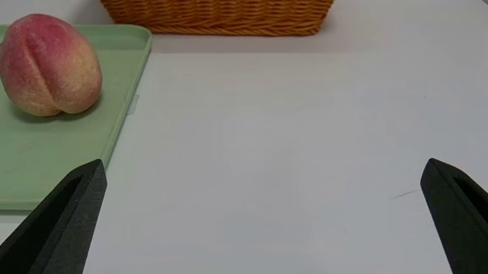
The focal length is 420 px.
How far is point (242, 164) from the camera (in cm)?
29.2
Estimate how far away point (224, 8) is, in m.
0.42
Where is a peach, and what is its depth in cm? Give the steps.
Location: (48, 60)
Edge pixels: (44, 14), (54, 114)
Size in pixels = √((54 − 44)² + (114 − 14)²) = 100 px
Real size ≈ 7.1 cm
Distance = focal length × real size / size in pixels = 420 × 7.1 / 100 = 29.8 cm
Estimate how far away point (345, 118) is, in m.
0.33
